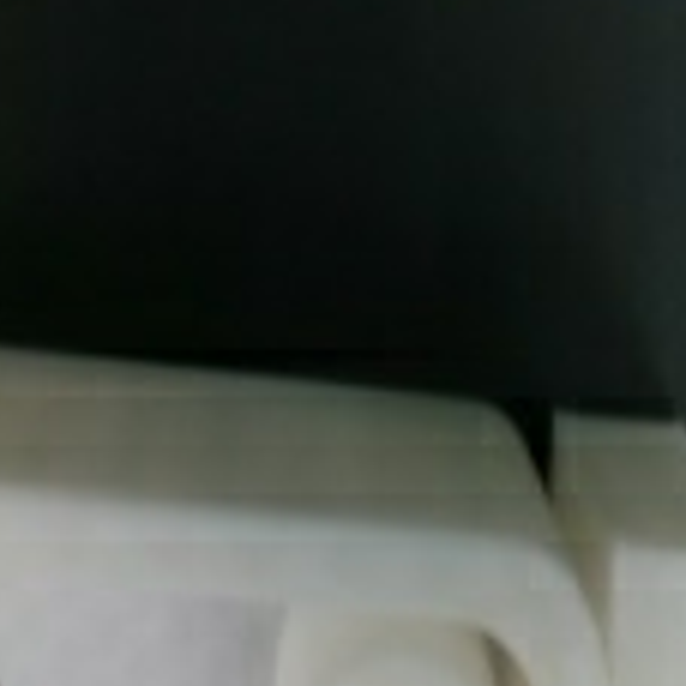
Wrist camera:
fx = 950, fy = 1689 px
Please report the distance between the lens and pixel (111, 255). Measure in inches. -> 5.5 in
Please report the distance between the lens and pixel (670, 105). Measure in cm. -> 14.2 cm
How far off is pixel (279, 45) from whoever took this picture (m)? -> 0.138 m
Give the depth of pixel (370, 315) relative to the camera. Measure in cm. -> 14.4 cm
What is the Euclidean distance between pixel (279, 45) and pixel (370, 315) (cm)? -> 2.7 cm
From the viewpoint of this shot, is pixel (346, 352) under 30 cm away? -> yes
